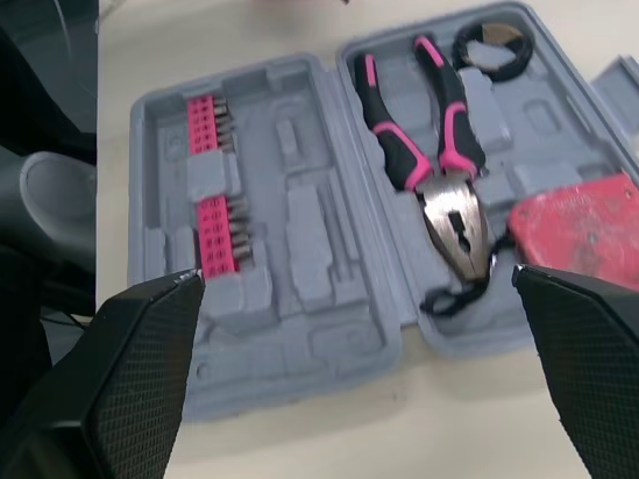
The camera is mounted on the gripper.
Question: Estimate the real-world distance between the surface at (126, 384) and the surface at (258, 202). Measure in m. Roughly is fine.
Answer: 0.19 m

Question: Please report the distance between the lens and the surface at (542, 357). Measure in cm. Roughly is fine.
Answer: 9 cm

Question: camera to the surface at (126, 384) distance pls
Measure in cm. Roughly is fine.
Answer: 6 cm

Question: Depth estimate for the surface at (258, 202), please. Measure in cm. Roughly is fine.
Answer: 25 cm

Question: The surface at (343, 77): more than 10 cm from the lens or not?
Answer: yes

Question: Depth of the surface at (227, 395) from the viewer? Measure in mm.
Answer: 196 mm

